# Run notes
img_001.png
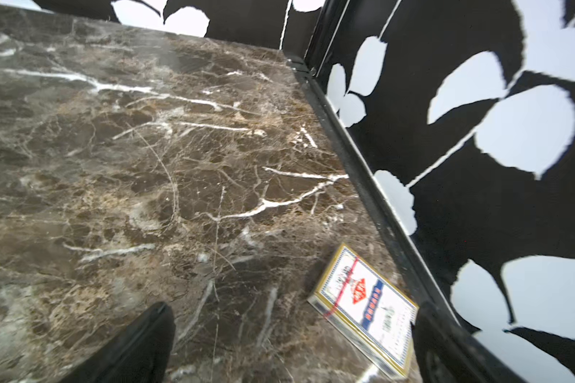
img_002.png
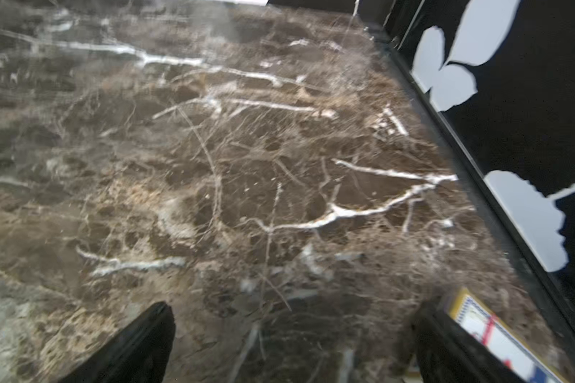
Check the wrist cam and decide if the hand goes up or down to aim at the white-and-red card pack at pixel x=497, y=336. down
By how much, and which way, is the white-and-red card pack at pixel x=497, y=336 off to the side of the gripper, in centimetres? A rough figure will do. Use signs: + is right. 11
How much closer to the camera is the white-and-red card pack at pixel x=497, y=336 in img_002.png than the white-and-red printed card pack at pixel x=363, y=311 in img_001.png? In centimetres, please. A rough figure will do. 7
